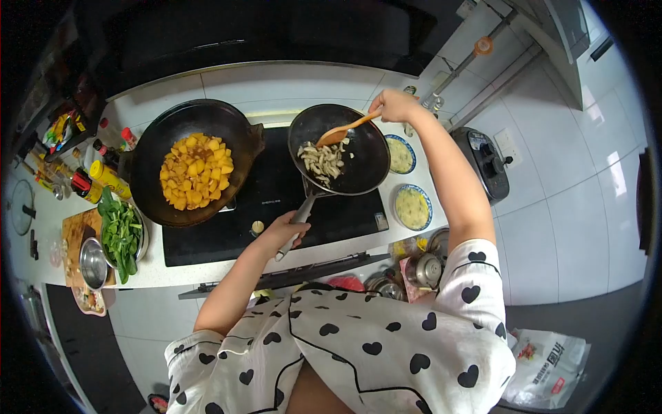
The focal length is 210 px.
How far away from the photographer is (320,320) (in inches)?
10.37

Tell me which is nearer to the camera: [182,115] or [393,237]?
[182,115]

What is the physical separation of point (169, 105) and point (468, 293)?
0.780 metres

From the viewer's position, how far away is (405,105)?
312mm

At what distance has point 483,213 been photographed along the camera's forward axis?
23.5 cm

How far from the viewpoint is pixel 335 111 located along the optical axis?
2.122 ft

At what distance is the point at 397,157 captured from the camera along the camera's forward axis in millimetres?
782

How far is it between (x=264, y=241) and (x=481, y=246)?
14.27 inches

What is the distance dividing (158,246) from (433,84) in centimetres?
114.0

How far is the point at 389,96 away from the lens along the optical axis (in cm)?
33.5

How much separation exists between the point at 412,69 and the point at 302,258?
660 millimetres

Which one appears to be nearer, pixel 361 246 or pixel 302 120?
pixel 302 120

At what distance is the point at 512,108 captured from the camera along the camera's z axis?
56.2 cm

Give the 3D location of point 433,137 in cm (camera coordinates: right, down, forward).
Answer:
(16.3, -9.7, 28.2)

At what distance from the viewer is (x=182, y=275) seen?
0.496 meters

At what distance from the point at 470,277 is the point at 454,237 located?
84mm

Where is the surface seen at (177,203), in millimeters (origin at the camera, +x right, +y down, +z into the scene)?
(-399, 5, 467)

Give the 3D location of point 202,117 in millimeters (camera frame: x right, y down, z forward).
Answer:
(-366, -247, 513)

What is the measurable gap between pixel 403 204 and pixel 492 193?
13.76 inches

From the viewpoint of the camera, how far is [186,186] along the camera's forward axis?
0.480 m
